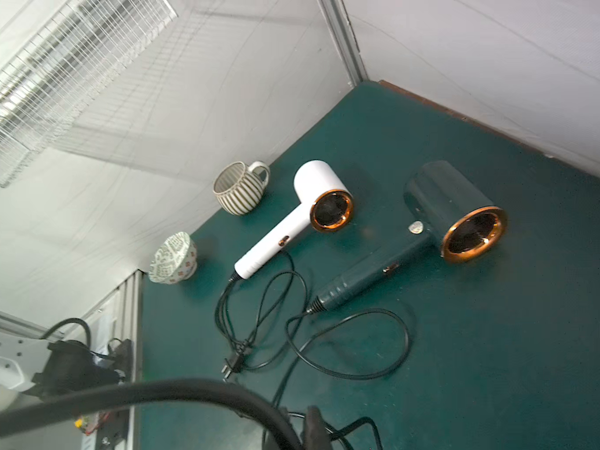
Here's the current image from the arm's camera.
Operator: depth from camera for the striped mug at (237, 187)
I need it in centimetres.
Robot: 62.3cm
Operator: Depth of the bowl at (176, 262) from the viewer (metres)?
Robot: 0.637m
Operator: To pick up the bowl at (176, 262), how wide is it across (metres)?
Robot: 0.115m
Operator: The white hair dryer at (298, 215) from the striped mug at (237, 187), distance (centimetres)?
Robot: 18.6cm
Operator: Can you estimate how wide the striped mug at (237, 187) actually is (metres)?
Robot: 0.108m
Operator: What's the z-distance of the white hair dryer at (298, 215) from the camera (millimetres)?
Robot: 507mm
